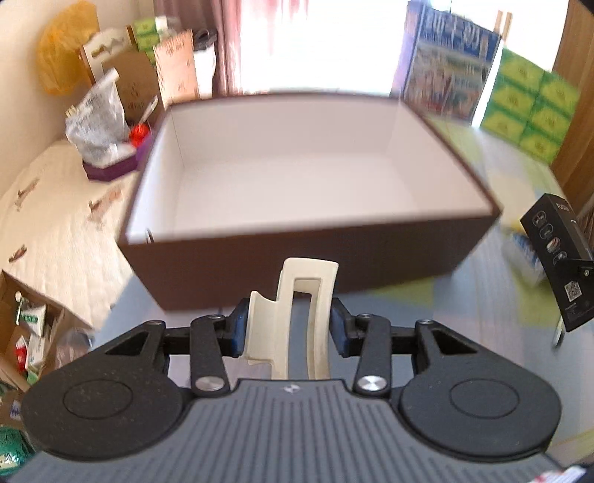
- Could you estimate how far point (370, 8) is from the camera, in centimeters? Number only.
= 116
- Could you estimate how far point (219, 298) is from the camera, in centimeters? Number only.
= 24
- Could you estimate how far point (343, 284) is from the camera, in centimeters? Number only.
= 26
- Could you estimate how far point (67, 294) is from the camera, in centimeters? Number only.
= 53
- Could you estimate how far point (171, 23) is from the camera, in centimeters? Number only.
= 94
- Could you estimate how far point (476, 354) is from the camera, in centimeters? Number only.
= 6
